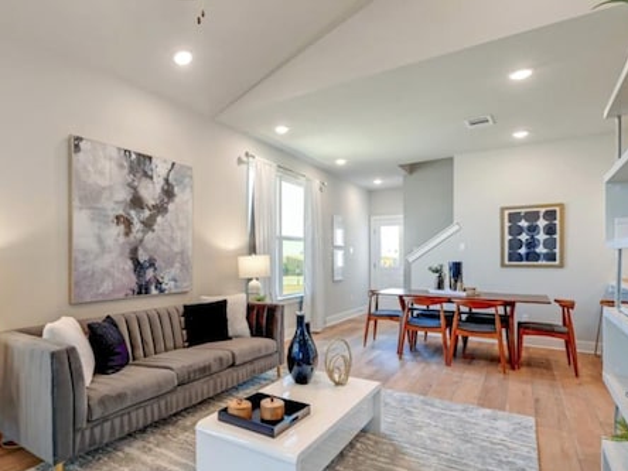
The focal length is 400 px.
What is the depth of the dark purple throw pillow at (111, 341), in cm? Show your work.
Edges: (104, 317), (114, 373)
Physical size ≈ 38.7 cm
Size in pixels = √((114 − 104)² + (373 − 317)²) = 57 px
Distance = focal length × physical size ÷ size in pixels = 400 × 38.7 ÷ 57 = 271.6 cm
